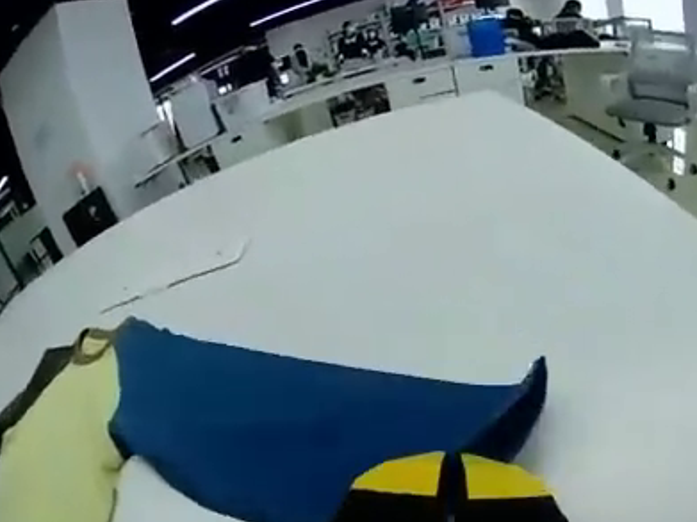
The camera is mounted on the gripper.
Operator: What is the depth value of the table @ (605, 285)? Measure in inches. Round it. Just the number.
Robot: 8
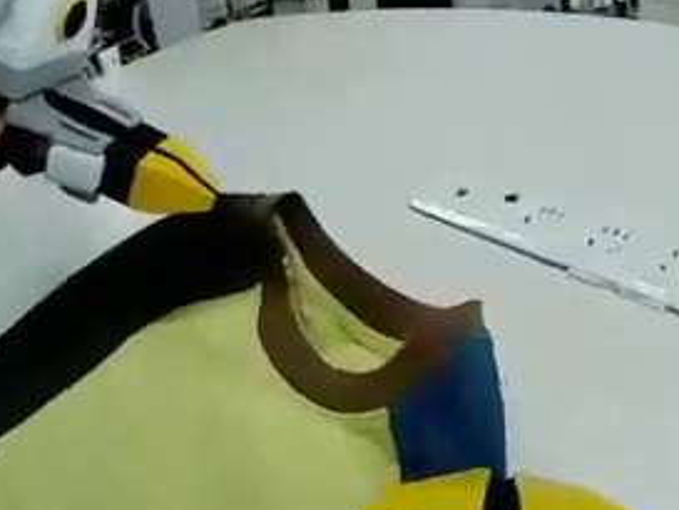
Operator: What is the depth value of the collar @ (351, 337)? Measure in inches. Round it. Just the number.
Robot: 9
